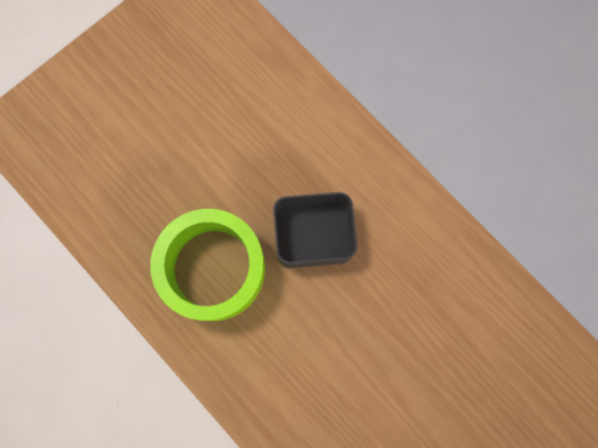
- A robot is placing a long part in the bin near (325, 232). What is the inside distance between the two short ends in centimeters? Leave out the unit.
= 7.1
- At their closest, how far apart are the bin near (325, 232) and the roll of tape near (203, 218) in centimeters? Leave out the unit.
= 1.3
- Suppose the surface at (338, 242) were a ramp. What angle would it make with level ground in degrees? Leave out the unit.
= 0
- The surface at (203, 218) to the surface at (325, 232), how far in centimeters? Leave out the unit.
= 12.3
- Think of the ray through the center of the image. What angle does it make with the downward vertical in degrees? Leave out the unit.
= 11
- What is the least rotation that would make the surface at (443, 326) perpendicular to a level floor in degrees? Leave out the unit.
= 90
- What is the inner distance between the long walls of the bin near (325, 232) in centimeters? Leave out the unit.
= 6.0
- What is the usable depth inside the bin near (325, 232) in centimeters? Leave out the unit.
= 3.5
